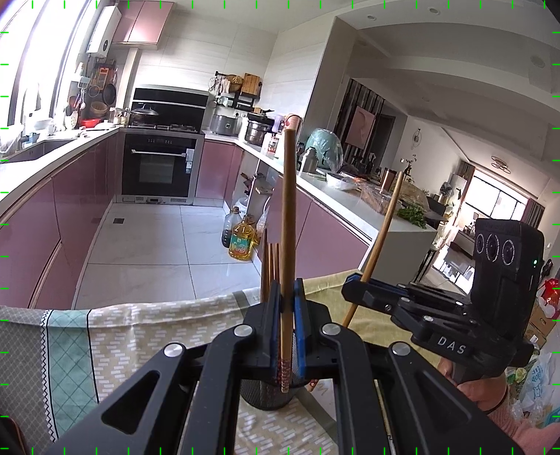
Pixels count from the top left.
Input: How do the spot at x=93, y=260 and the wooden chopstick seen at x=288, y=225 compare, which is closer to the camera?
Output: the wooden chopstick seen at x=288, y=225
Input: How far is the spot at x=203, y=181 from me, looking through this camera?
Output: about 91.3 inches
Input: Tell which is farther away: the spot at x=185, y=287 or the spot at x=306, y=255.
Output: the spot at x=185, y=287
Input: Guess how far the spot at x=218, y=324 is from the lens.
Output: about 13.7 inches
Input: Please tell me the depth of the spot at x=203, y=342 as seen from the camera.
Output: about 12.2 inches
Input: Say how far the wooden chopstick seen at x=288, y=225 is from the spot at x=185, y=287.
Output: about 56.7 inches
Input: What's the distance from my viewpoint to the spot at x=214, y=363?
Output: about 2.4 inches
